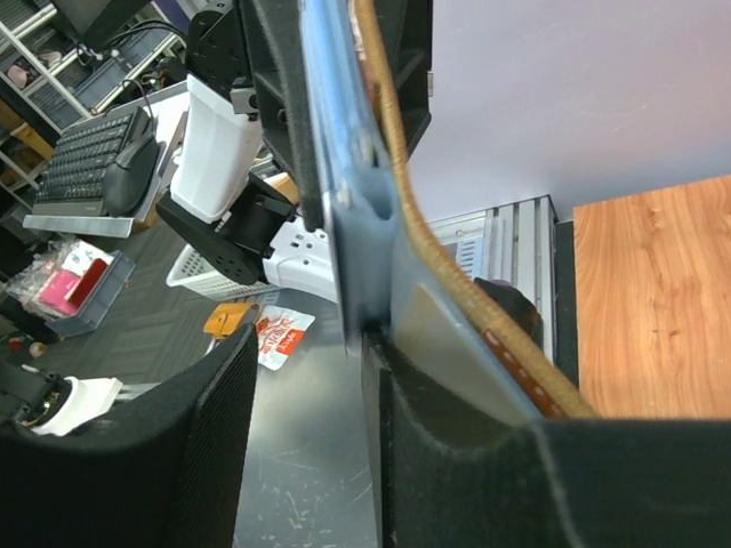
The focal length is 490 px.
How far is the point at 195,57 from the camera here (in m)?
0.288

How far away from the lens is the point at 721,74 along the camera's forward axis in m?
0.551

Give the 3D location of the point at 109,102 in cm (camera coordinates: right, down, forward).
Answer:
(-215.6, -144.6, 395.5)

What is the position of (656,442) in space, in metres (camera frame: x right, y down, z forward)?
(0.020, 0.011, 0.035)

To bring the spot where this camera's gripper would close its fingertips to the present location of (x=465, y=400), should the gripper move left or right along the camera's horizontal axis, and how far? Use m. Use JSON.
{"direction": "right", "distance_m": 0.035}

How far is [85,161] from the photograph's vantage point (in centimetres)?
62.6

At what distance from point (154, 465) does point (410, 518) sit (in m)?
0.034

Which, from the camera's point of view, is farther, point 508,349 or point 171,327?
point 171,327

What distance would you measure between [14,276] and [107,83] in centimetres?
177.3

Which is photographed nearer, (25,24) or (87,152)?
(87,152)

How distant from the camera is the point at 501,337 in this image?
0.083 metres

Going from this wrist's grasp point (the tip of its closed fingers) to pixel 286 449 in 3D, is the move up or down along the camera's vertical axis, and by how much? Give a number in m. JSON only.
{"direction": "down", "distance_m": 0.211}

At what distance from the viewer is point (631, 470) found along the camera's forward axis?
34 mm

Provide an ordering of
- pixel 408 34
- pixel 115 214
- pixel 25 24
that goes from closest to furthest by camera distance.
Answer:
pixel 408 34 → pixel 115 214 → pixel 25 24

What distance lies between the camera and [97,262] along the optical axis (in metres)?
3.346

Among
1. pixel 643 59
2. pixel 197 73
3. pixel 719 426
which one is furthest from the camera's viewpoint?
pixel 643 59

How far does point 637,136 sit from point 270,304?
0.601 meters

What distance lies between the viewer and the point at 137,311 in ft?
10.023

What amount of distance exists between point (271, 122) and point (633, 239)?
1.792 ft

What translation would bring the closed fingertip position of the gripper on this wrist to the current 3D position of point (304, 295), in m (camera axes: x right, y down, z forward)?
(-0.089, 0.017, 0.692)

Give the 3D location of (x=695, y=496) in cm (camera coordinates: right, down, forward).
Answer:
(2.1, 1.4, 3.3)

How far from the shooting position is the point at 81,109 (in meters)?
3.735

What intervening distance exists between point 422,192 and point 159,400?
0.701 metres

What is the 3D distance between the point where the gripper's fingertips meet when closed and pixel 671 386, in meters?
0.448

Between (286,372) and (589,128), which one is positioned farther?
(286,372)

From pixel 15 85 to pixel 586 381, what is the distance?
4.509 metres

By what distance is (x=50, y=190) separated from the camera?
70.0 centimetres
